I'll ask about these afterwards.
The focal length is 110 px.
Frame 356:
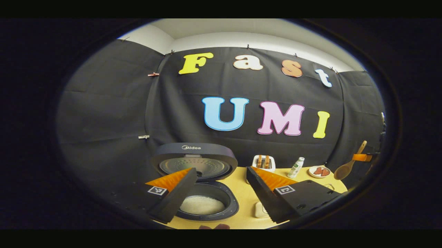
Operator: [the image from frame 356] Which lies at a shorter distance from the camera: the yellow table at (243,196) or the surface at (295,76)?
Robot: The yellow table at (243,196) is nearer.
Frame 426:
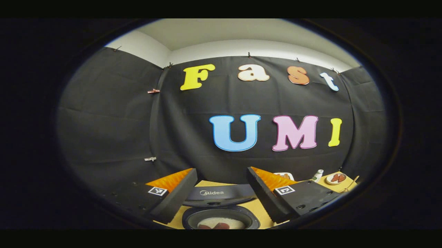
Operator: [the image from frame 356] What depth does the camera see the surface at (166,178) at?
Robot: Around 4.0 inches.
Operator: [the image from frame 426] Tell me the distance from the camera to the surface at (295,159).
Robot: Approximately 24.4 inches.
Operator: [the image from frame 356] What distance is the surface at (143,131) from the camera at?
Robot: Looks like 33.1 inches.
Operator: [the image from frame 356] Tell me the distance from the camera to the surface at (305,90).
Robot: The camera is 25.7 inches from the surface at (305,90).
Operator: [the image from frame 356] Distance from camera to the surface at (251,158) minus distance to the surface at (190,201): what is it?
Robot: 18.4 inches.
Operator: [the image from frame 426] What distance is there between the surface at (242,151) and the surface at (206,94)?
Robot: I get 20.5 inches.
